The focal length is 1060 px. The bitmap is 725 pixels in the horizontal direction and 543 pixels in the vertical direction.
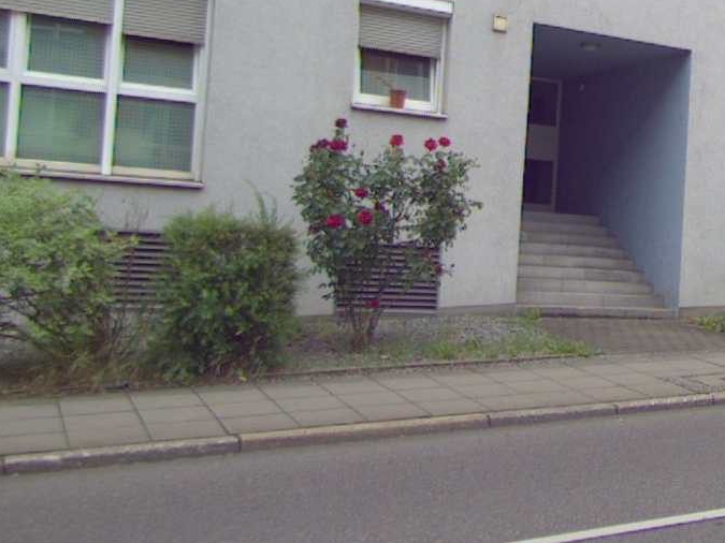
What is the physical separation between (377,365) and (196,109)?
13.3ft

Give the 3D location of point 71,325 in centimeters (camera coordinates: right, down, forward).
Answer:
(-233, 41, 975)

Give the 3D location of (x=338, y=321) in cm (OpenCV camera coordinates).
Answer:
(-21, 51, 1167)

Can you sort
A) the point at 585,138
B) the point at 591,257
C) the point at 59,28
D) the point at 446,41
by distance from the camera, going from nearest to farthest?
the point at 59,28
the point at 446,41
the point at 591,257
the point at 585,138

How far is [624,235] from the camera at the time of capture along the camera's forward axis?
15651mm

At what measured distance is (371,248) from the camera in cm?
1303

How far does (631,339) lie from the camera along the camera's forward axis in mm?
11500

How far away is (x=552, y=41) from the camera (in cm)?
1514

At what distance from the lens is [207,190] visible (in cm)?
1248

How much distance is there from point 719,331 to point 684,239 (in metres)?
2.46

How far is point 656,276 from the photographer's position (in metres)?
14.7

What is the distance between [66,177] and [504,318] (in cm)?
498

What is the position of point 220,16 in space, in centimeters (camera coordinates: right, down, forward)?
(-152, -274, 1238)

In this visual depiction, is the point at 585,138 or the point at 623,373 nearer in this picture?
the point at 623,373

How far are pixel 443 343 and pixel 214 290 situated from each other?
2.35m

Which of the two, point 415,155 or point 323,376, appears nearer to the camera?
point 323,376

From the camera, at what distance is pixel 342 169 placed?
1186 centimetres

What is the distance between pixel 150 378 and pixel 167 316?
0.54 m

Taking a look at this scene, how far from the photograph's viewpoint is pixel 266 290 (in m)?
10.0

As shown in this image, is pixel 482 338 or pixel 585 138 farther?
pixel 585 138

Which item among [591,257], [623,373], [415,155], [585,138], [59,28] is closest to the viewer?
[623,373]

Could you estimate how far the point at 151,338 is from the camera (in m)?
9.95

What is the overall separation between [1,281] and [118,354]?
3.63 feet
